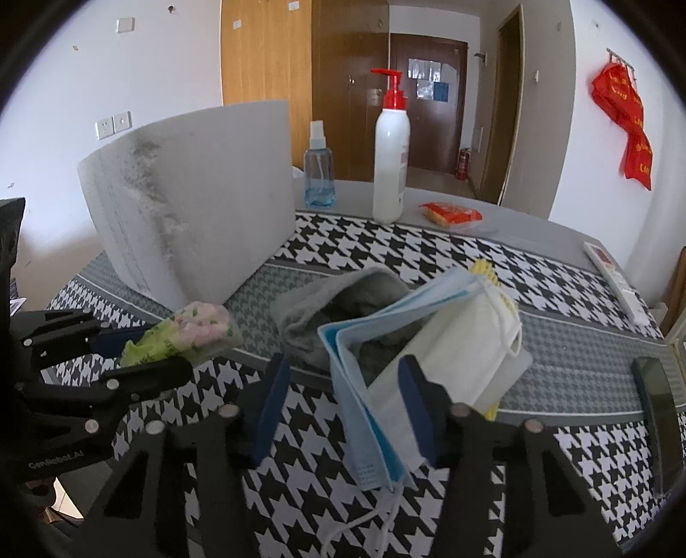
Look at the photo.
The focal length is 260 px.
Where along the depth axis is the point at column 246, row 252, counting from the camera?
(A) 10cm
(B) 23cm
(B) 23cm

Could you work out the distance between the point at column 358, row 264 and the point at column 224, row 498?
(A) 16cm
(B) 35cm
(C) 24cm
(C) 24cm

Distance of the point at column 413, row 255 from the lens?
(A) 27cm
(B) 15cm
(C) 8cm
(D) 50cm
(A) 27cm

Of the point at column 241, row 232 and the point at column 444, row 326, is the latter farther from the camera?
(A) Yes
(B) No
(B) No

